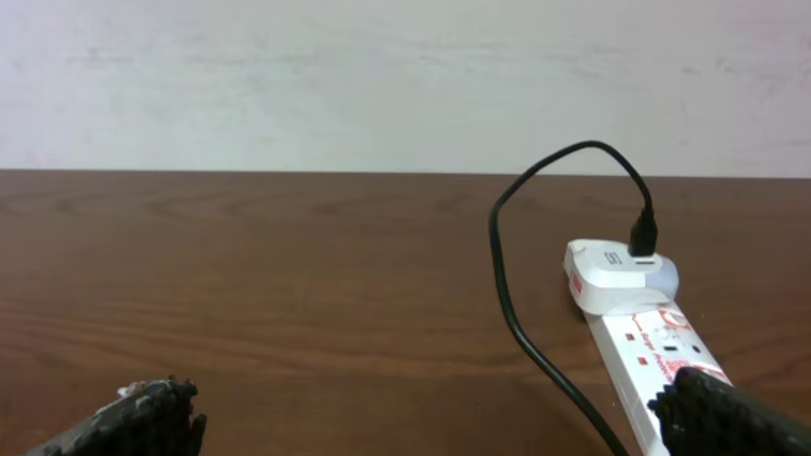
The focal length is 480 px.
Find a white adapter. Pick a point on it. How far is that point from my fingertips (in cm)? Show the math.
Where the fingertips would meet: pixel (413, 421), depth ≈ 9.5 cm
White adapter: pixel (622, 286), depth ≈ 32.7 cm
Ahead = object depth - fingertip depth = 32.7 - 9.5 = 23.2 cm
Right of the fingertips ≈ 14.3 cm
Down from the fingertips ≈ -0.8 cm
Straight-line distance = √(ahead² + right² + down²) = √(23.2² + 14.3² + (-0.8)²) = 27.3 cm
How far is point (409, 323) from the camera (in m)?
0.371
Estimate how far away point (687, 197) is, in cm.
55.6
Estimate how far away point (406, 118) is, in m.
0.587
